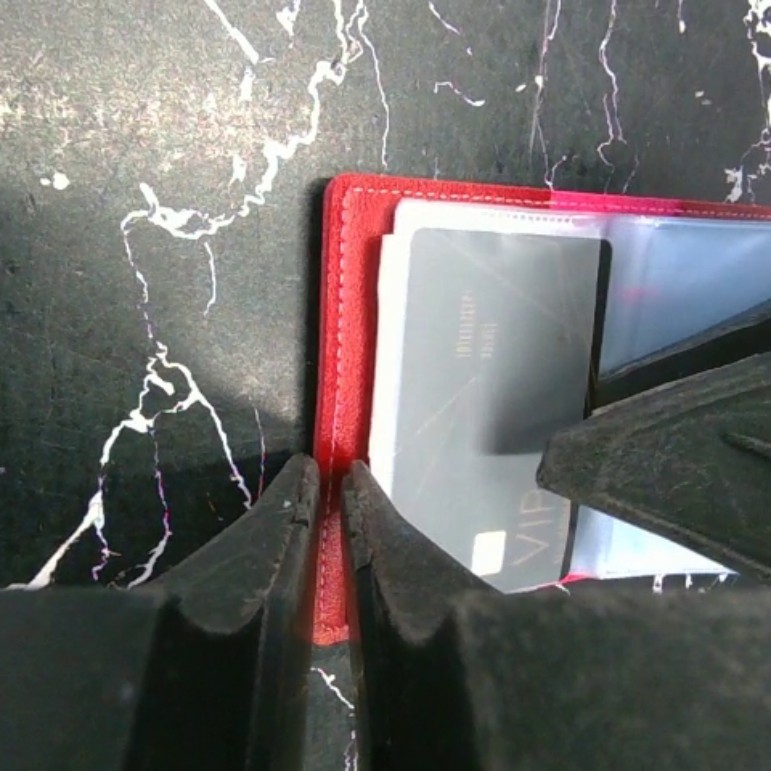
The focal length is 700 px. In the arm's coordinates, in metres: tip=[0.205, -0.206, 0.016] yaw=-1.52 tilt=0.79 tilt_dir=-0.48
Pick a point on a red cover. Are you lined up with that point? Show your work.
Red cover: at (362, 199)
Where the gripper would land if lowered straight down: (320, 470)
Error right in the image ≈ 0.007 m
Error up in the image ≈ 0.057 m
Image right, in the arm's axes = (cos(yaw), sin(yaw)) = (cos(-1.52), sin(-1.52)) = (0.051, -0.999)
Image up, in the arm's axes = (-sin(yaw), cos(yaw)) = (0.999, 0.051)
Move = error right × image right + error up × image up = 0.007 × (0.051, -0.999) + 0.057 × (0.999, 0.051) = (0.057, -0.004) m
Goal = tip + move = (0.205, -0.206) + (0.057, -0.004) = (0.262, -0.210) m
Length of the move = √(0.057² + (-0.004)²) = 0.057 m
Lined up (within 0.02 m)? 0.057 ≥ 0.02, so no
